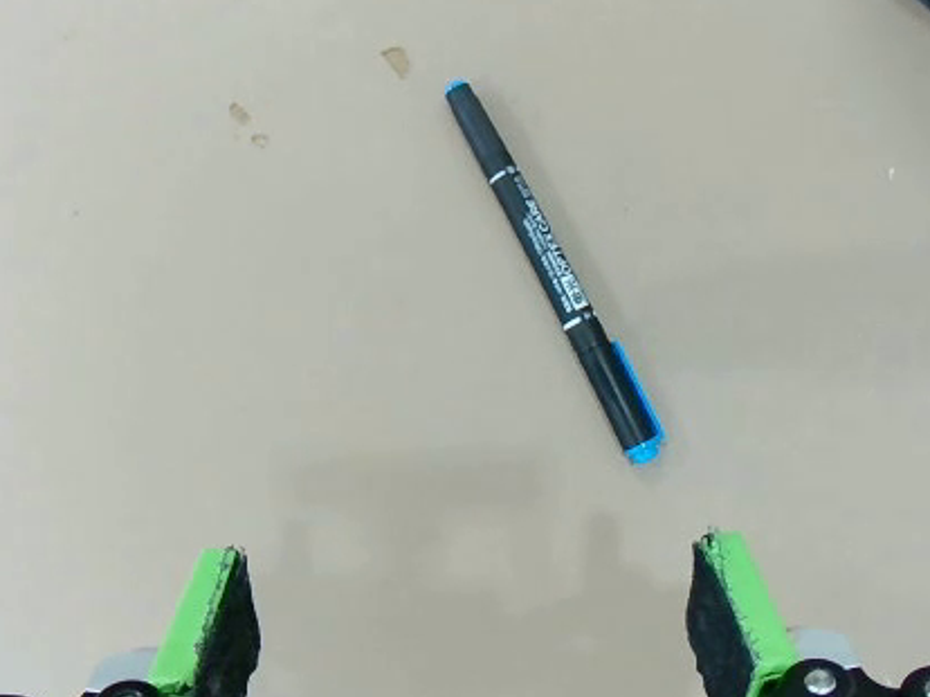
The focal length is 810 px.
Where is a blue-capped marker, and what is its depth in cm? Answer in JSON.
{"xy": [607, 367], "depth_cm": 23.6}
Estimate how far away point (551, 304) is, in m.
0.242
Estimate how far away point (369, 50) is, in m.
0.267
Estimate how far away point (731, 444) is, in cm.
23.6
